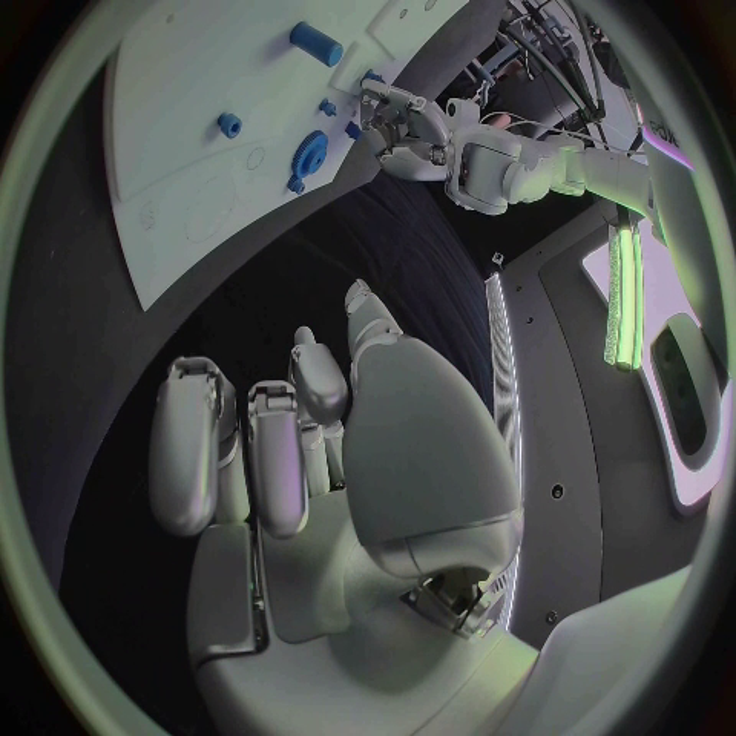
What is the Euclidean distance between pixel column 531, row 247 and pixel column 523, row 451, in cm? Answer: Roughly 239.5 centimeters in a straight line.
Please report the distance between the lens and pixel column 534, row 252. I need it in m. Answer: That's 2.074 meters.
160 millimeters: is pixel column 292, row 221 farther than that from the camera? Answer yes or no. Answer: Yes
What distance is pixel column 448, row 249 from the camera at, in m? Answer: Estimated at 1.972 meters.
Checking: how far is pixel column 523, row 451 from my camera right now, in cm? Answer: Roughly 125.8 centimeters.
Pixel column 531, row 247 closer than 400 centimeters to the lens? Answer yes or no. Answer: Yes
